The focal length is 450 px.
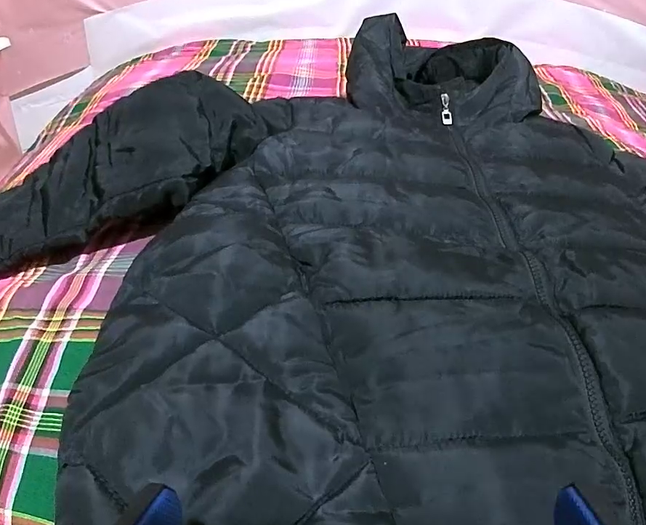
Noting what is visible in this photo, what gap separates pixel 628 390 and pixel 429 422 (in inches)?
4.26

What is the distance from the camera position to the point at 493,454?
15.9cm

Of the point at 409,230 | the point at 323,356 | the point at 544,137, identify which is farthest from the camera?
the point at 544,137

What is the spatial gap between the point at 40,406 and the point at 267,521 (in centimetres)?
15.6

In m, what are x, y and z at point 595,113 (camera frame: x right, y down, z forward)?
(0.483, -0.303, 0.686)

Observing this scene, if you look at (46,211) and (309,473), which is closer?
(309,473)

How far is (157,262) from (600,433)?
0.249 metres

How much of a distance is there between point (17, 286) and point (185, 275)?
174 millimetres

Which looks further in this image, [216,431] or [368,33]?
[368,33]

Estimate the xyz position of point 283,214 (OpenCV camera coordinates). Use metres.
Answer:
(-0.027, -0.033, 0.298)

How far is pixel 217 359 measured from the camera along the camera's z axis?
0.197 meters

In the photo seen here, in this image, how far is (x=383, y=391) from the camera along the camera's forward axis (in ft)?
0.617

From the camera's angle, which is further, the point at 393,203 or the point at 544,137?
the point at 544,137

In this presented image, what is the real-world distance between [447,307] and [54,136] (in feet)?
2.123

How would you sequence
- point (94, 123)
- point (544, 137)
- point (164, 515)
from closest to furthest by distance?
point (164, 515)
point (94, 123)
point (544, 137)

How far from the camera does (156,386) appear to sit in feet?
0.587

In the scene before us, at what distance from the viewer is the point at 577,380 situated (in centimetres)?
18.6

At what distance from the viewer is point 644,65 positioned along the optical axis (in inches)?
31.86

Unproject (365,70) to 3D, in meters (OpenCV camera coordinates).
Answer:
(0.046, -0.241, 0.521)

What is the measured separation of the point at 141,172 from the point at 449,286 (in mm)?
243

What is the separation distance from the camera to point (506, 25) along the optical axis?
831 millimetres

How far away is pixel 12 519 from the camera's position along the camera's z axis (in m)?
0.156

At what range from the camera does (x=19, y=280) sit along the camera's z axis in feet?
0.994
